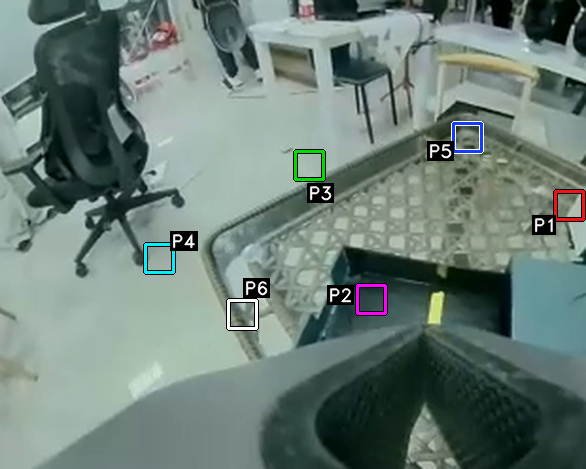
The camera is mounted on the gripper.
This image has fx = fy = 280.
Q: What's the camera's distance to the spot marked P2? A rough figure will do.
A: ~13 inches
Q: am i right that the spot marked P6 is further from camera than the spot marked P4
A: no
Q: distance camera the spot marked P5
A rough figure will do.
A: ~20 inches
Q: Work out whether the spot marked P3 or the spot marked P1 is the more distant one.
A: the spot marked P3
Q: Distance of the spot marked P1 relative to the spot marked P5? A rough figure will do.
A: ~10 inches
